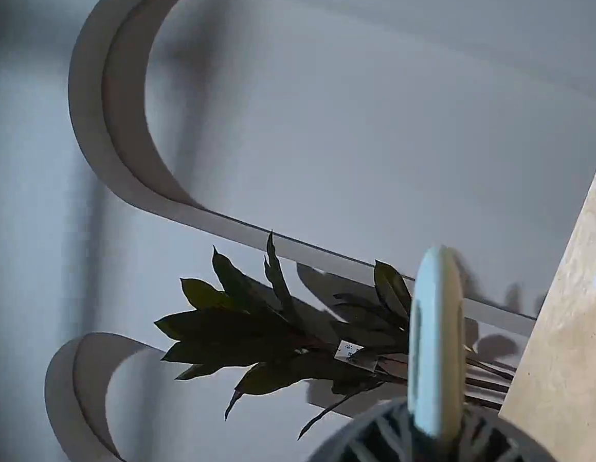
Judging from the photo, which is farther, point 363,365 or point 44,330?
point 44,330

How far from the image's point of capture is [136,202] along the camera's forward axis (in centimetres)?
185.2

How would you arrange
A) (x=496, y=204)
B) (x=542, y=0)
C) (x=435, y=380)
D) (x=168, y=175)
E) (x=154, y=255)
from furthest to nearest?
(x=168, y=175) → (x=154, y=255) → (x=496, y=204) → (x=542, y=0) → (x=435, y=380)

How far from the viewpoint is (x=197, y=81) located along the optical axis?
187.0 cm

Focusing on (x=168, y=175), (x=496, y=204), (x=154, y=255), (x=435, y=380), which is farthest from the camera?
(x=168, y=175)

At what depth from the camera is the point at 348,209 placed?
5.843 ft

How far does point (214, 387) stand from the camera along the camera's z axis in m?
2.095

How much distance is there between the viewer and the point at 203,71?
185.4 centimetres

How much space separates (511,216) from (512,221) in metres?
0.018

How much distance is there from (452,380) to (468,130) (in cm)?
161.8

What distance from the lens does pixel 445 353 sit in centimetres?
9.3

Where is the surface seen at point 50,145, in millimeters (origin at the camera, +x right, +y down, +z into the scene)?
(-877, -301, 1888)

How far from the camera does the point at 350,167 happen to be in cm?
174.6

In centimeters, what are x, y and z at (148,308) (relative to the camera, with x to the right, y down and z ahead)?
(-53.8, 27.3, 188.7)

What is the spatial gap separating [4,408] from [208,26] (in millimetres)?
1816

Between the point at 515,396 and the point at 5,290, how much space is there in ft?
7.152

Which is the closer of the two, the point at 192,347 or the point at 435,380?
the point at 435,380

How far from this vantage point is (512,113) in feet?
4.989

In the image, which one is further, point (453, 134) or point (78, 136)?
point (78, 136)

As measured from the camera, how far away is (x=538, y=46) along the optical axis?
1299mm

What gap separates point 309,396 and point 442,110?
1.082 metres

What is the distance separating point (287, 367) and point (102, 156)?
1.029m

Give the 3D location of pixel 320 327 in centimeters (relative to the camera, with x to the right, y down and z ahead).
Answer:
(5.6, 31.0, 162.9)
